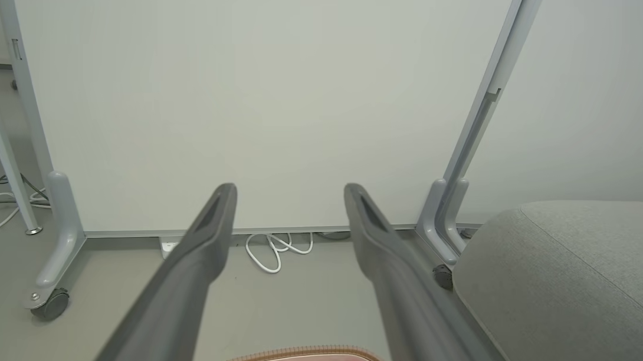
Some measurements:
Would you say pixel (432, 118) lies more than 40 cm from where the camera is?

Yep

